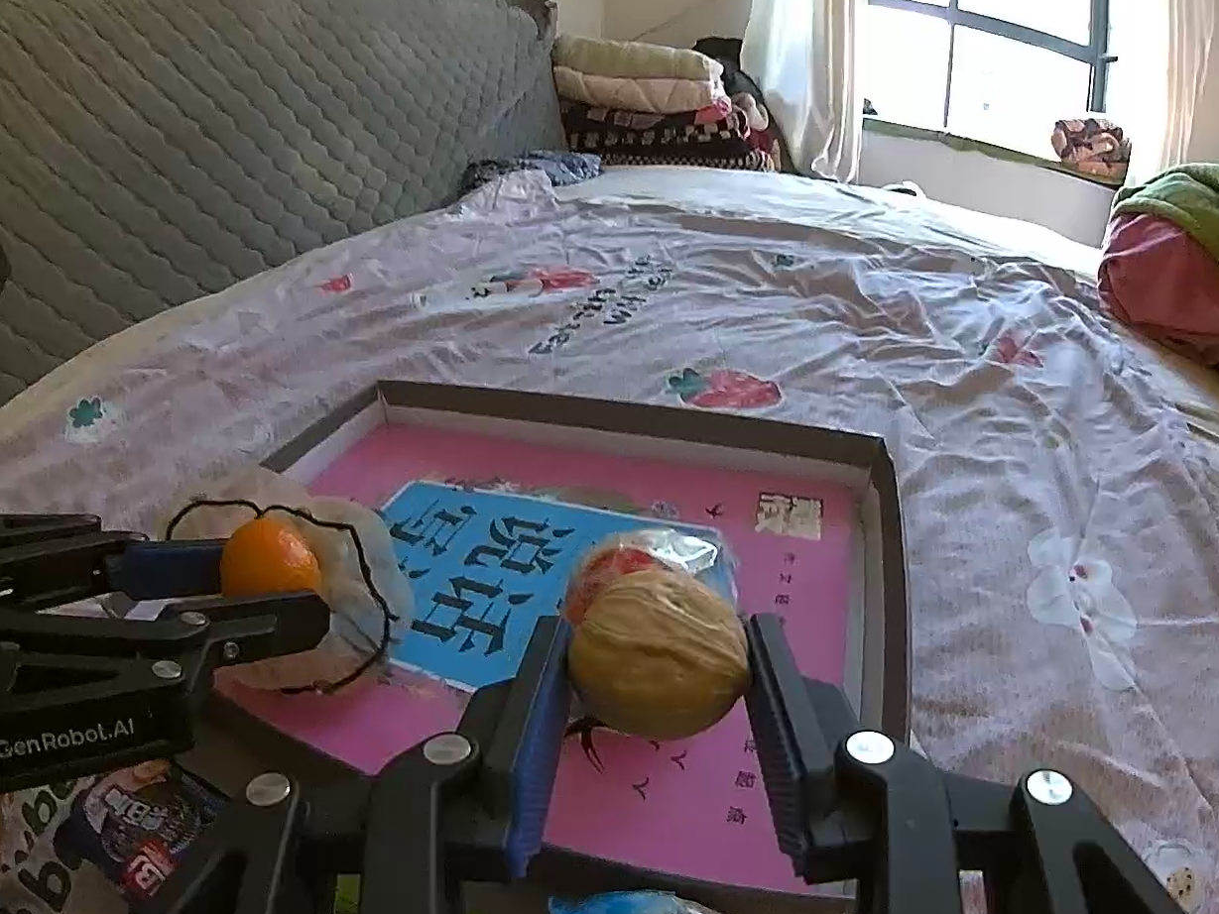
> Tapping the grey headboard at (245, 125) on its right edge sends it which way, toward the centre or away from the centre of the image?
away from the centre
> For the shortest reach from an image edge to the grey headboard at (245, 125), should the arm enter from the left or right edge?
left
